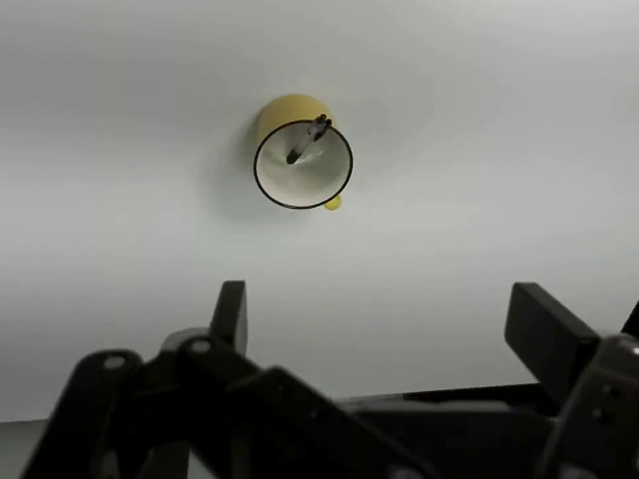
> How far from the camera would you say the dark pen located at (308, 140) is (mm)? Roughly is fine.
Approximately 462 millimeters.
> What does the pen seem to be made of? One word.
plastic
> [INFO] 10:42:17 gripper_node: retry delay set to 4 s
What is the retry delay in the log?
4 s
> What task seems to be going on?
The gripper seems to be putting a pen in a mug or about to take it out.
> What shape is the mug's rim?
round, like a circle
